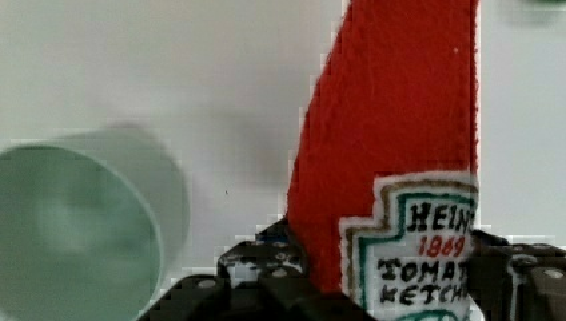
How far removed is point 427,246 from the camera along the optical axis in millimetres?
135

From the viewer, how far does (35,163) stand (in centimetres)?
26.4

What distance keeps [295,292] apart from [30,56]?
278mm

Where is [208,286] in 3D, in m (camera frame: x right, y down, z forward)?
(-0.020, 0.032, 0.101)

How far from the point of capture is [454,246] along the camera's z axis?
0.135 meters

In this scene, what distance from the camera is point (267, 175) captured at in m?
0.283

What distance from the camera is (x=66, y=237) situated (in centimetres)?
27.6

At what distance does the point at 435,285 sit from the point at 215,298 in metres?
0.076

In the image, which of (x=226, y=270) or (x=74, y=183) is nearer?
(x=226, y=270)

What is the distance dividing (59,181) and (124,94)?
72 millimetres

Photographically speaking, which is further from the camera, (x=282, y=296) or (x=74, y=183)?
(x=74, y=183)

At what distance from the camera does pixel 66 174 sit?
0.276 m

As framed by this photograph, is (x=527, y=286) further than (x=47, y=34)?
No

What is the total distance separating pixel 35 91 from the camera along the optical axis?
28.2 cm

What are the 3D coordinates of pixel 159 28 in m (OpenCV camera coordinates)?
(-0.091, -0.090, 0.289)

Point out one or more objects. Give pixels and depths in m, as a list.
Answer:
- green cup (74, 226): 0.278 m

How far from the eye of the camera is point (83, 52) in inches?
11.25

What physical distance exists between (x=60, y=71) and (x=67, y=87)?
0.040 feet
